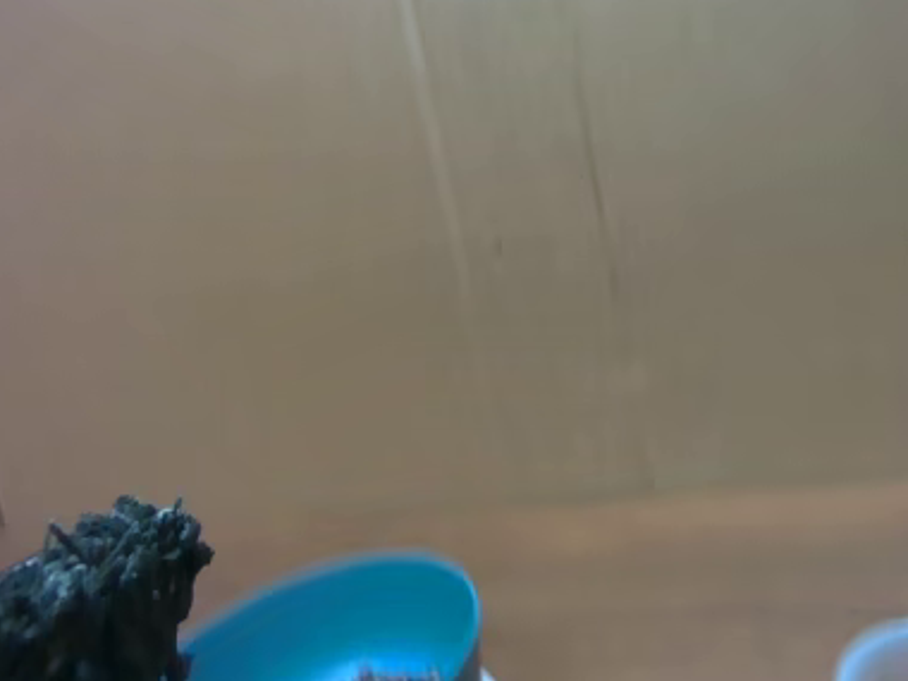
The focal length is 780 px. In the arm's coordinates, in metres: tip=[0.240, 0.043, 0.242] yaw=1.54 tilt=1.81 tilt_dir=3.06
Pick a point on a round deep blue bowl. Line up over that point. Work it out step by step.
Round deep blue bowl: at (373, 612)
Where the gripper would land: below the image
Offset right in the image ≈ -0.157 m
Offset up in the image ≈ 0.301 m
Image right, in the arm's axes = (cos(yaw), sin(yaw)) = (cos(1.54), sin(1.54)) = (0.031, 1.000)
Image up, in the arm's axes = (-sin(yaw), cos(yaw)) = (-1.000, 0.031)
Move = offset right × image right + offset up × image up = -0.157 × (0.031, 1.000) + 0.301 × (-1.000, 0.031) = (-0.306, -0.148) m
Goal = tip + move = (0.240, 0.043) + (-0.306, -0.148) = (-0.066, -0.105) m
Distance to move = √((-0.306)² + (-0.148)²) = 0.340 m
Lined up already (within 0.02 m)? 0.340 ≥ 0.02, so no
